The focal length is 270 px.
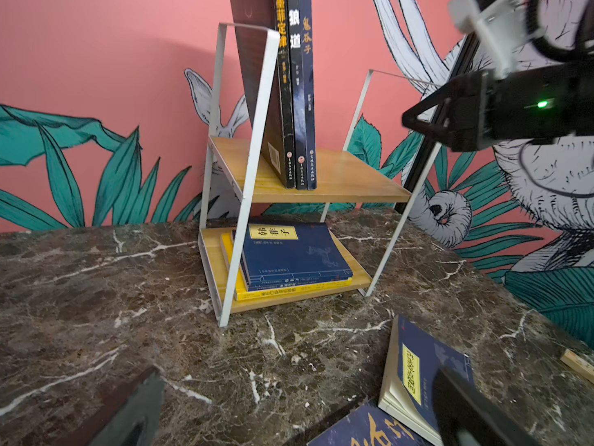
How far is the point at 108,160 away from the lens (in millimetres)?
497

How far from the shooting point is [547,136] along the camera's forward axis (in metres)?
0.243

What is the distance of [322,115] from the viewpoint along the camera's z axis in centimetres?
69.3

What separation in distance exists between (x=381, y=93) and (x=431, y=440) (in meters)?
0.715

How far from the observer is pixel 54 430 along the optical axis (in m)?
0.269

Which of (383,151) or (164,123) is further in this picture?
(383,151)

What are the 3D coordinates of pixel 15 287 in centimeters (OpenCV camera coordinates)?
(-39.6, 8.4, 38.2)

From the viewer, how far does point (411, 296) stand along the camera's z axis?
585mm

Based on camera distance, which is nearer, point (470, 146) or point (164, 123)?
point (470, 146)

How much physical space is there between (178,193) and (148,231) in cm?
9.5

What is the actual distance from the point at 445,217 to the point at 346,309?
57.6cm

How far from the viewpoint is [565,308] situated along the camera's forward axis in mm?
663

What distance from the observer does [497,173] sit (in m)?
0.764

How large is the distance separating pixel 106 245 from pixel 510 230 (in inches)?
37.46

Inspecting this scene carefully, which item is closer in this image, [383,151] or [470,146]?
[470,146]

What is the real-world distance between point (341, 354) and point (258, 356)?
0.421ft

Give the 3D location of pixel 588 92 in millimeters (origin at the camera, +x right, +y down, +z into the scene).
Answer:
(222, -93, 211)

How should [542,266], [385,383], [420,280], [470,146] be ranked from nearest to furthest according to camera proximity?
[470,146] < [385,383] < [420,280] < [542,266]

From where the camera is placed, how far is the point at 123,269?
1.501 feet

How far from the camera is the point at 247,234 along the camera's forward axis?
1.561 feet

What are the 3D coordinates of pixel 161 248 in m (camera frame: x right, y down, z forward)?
(-0.259, 0.045, 0.522)

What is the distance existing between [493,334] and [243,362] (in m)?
0.491

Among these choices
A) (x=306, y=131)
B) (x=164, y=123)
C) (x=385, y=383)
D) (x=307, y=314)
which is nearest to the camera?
(x=306, y=131)
